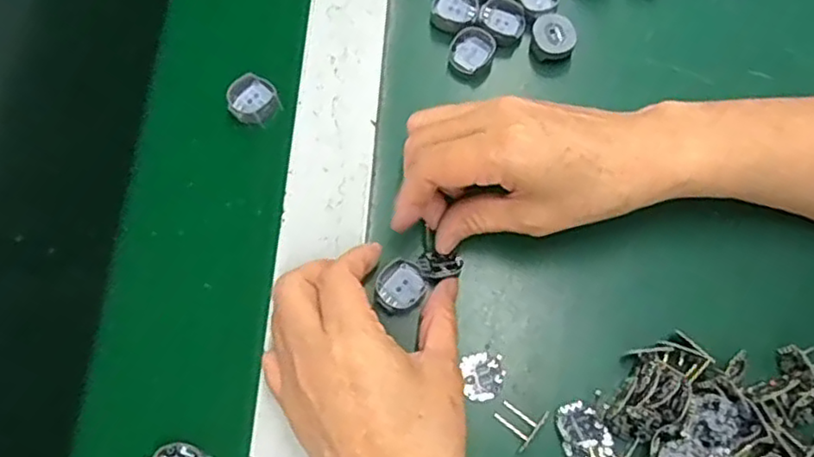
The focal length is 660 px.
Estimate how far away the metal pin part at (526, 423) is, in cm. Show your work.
Edges: (501, 401), (540, 430)
Actual size ≈ 2.5 cm
Size in the image = sqrt((540 - 501)^2 + (430 - 401)^2) = 49 px
Depth = focal length * actual size / size in the image = 660 * 2.5 / 49 = 33.7 cm
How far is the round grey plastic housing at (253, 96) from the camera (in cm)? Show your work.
Edges: (225, 99), (279, 99)
Actual size ≈ 3.3 cm
Size in the image = 279 - 225 = 54 px
Depth = focal length * actual size / size in the image = 660 * 3.3 / 54 = 40.3 cm
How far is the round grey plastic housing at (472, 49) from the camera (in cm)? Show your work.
Edges: (472, 26), (472, 78)
Actual size ≈ 3.2 cm
Size in the image = 78 - 26 = 52 px
Depth = focal length * actual size / size in the image = 660 * 3.2 / 52 = 40.6 cm
